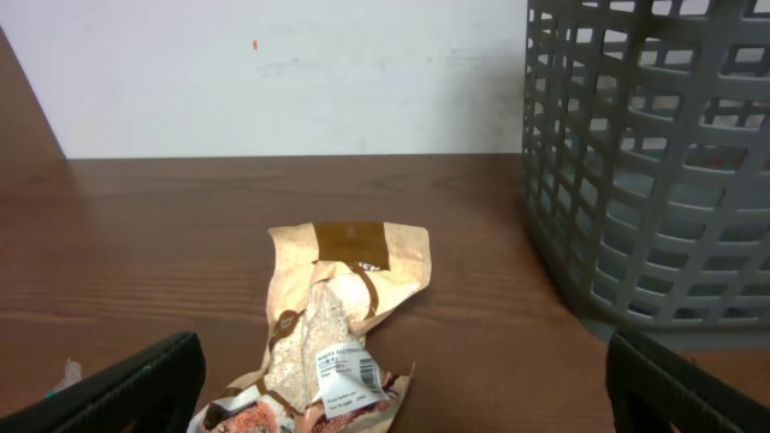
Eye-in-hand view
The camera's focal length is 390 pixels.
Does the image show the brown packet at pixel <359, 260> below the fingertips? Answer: No.
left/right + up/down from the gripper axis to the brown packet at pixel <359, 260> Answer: Left 1.0 in, down 4.3 in.
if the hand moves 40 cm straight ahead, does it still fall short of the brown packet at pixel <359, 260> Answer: No.
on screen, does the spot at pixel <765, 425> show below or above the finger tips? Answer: Below.
